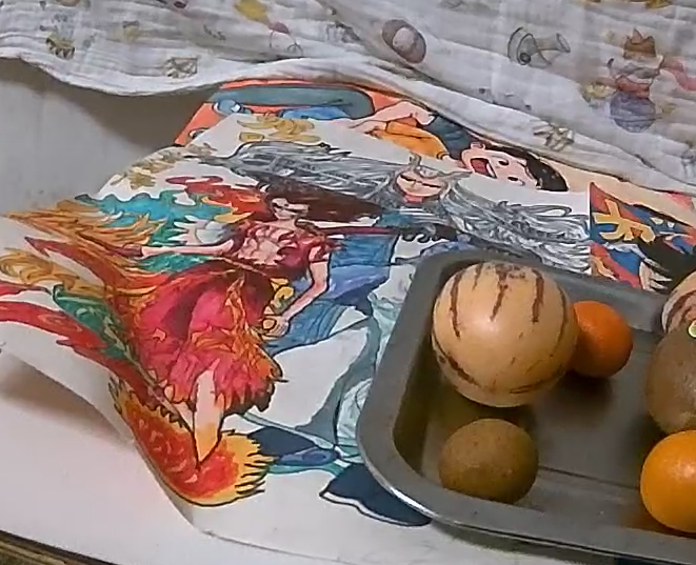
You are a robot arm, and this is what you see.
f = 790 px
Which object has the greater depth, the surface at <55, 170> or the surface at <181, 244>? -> the surface at <55, 170>
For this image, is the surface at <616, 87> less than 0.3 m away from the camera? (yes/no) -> no
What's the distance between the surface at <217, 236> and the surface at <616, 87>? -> ~0.355 m
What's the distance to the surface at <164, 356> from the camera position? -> ~0.284 m
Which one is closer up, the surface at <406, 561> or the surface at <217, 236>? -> the surface at <406, 561>
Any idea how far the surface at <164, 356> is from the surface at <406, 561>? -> ~0.126 m
